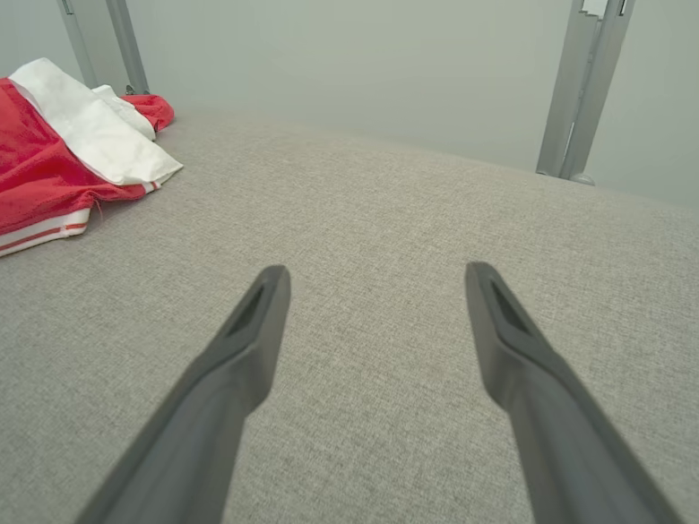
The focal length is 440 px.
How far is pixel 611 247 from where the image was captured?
29.6cm

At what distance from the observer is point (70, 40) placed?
964 mm

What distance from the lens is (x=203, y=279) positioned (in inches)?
11.15

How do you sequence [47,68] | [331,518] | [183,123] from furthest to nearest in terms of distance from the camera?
[183,123]
[47,68]
[331,518]

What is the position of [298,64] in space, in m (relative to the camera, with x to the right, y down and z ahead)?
(-0.098, -0.381, 0.831)

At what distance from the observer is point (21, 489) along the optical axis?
197 mm

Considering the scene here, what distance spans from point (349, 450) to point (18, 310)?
0.23 m

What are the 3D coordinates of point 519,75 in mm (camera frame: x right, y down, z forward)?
(253, -278, 635)

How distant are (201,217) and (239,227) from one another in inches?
1.50

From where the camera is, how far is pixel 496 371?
0.275 ft

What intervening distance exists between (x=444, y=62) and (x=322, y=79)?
0.25 metres

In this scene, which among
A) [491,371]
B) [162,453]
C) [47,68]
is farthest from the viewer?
[47,68]

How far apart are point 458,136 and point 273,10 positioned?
41.8cm

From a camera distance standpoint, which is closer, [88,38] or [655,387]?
[655,387]

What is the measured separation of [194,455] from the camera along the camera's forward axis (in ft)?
0.21

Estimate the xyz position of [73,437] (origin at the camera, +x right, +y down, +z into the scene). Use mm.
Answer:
(-130, 83, 210)

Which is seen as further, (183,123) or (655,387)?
(183,123)

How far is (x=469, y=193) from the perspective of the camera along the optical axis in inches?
14.36

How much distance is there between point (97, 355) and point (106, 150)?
0.649 ft

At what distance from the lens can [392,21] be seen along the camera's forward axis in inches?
27.26

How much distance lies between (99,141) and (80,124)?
0.02 m

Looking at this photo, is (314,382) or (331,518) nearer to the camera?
(331,518)

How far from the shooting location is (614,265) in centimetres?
27.8
